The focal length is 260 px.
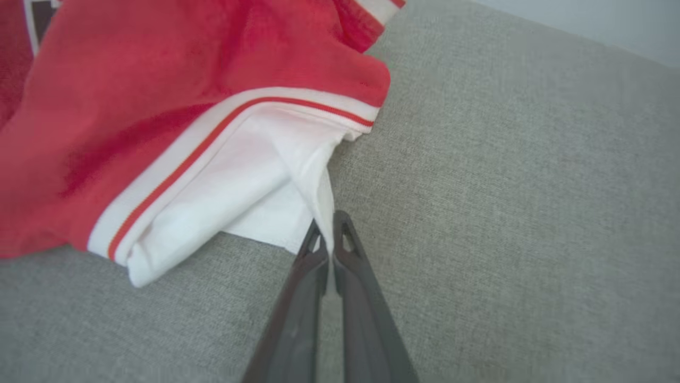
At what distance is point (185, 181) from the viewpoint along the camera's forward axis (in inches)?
4.44

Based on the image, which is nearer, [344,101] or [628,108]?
[344,101]

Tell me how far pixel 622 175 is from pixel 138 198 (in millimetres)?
253

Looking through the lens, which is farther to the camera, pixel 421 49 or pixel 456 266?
pixel 421 49

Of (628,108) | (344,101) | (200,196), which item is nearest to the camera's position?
(200,196)

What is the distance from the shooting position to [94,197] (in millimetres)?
101

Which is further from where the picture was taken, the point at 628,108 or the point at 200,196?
the point at 628,108

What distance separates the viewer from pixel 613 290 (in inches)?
4.78

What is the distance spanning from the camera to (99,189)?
10.2 centimetres

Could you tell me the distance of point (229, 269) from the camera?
11.6 centimetres

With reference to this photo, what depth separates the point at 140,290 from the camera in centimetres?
11.3

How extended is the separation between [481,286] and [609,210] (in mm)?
91

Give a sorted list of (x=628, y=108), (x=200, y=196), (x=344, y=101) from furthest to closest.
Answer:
(x=628, y=108) > (x=344, y=101) > (x=200, y=196)

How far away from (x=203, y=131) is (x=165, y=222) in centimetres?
4.4

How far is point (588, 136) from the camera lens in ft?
0.518

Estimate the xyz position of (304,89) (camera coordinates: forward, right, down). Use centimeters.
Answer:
(13.0, -1.8, -5.0)

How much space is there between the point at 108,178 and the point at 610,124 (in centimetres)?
28.1

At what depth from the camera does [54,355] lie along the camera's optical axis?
0.104 m

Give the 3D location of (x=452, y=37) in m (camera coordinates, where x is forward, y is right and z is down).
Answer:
(0.192, 0.083, -0.112)

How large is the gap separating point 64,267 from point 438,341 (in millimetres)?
172

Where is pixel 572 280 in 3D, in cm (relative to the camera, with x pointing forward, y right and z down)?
(12.2, 11.1, 4.4)

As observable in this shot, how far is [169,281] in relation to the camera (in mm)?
114
